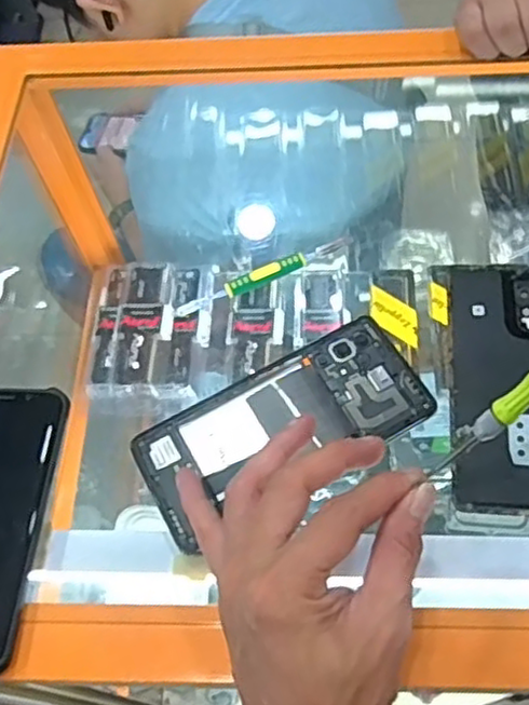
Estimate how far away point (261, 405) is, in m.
0.402
